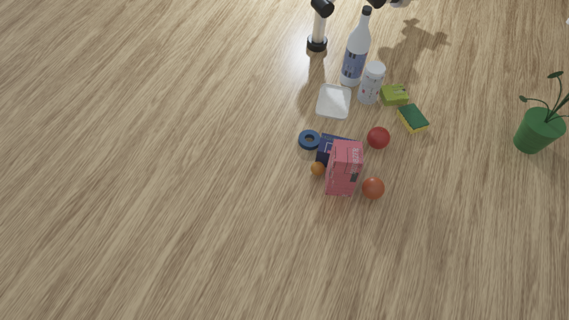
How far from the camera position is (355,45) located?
137.8 centimetres

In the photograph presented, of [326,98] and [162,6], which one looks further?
[162,6]

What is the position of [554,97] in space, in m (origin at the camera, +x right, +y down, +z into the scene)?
(0.988, -0.229, 1.555)

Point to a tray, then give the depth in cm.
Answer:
(333,101), 147.6 cm

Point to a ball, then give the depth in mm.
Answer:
(317,168), 1270 mm

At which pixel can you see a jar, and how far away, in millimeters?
(371, 82), 1390 millimeters

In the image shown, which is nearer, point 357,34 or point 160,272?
point 160,272

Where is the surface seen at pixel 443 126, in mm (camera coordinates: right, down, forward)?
(541, -116, 1446)

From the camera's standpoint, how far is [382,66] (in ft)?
4.53

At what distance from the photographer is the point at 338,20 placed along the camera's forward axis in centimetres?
174.2

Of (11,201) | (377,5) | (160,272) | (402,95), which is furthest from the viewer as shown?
(377,5)

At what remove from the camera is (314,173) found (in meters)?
1.28

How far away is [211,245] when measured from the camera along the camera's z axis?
1.15 meters

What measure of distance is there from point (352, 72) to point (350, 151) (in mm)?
435

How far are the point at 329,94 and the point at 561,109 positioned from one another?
2.738 ft

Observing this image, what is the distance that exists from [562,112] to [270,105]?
40.98 inches

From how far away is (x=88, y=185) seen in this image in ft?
4.06

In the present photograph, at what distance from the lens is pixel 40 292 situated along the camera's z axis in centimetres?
105.8

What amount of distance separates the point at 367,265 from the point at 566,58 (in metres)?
1.25

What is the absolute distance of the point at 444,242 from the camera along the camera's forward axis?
1199mm
